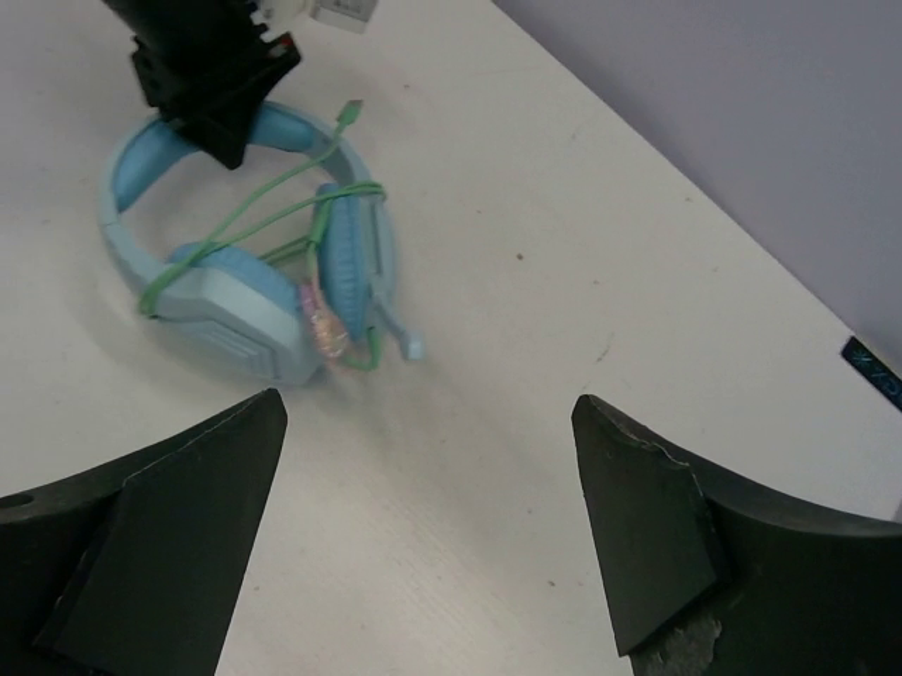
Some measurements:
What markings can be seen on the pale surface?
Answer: It has small dark specks and spots scattered across it.
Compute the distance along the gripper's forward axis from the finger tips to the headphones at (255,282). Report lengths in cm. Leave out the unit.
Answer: 15.7
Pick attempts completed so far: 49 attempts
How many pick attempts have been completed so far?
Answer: So far, 49 attempts have been completed.
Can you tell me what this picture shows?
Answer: A light blue headset wrapped in a green cord lies on a pale surface, with dark gripper parts reaching into view.
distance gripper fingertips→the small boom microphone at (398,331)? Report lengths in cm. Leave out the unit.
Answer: 22.7
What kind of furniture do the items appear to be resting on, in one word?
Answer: Table
